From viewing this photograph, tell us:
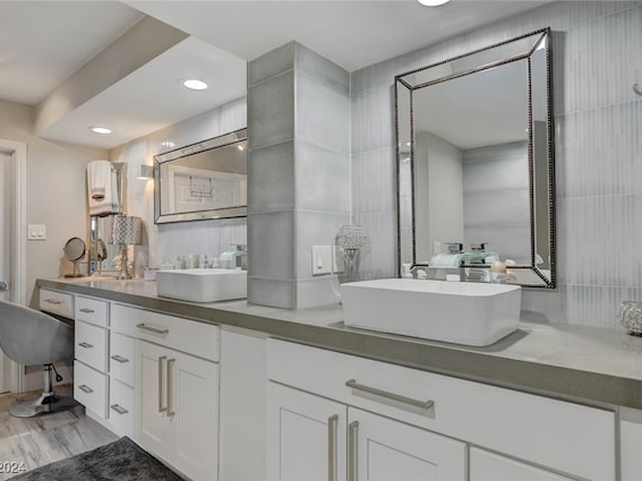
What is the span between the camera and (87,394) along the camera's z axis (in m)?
2.47

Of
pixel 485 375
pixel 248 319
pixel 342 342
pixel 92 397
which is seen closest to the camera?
pixel 485 375

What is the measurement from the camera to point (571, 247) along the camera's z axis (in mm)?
1320

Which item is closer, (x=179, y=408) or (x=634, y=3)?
(x=634, y=3)

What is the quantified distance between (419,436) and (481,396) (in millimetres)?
208

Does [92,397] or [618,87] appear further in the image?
[92,397]

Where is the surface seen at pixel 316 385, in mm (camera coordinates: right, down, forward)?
(-14, 457, 1257)

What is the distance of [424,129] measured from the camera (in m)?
1.68

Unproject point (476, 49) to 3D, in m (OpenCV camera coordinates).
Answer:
(0.60, -0.74, 1.54)

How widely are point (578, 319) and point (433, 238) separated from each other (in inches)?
22.8

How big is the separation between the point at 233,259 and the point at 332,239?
2.64ft

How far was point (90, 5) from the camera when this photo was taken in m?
2.02

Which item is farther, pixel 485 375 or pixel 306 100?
pixel 306 100

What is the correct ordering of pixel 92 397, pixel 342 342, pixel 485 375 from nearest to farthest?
pixel 485 375, pixel 342 342, pixel 92 397

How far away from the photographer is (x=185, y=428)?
1745 mm

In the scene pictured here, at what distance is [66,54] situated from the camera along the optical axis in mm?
2535

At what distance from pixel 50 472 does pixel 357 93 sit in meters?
2.41

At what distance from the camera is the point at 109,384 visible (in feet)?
7.49

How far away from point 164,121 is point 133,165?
2.29 ft

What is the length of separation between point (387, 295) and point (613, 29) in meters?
1.10

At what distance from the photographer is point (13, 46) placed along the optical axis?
7.96 feet

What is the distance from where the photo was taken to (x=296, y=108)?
65.3 inches

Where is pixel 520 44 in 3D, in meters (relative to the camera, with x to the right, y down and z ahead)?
(0.71, -0.70, 1.41)
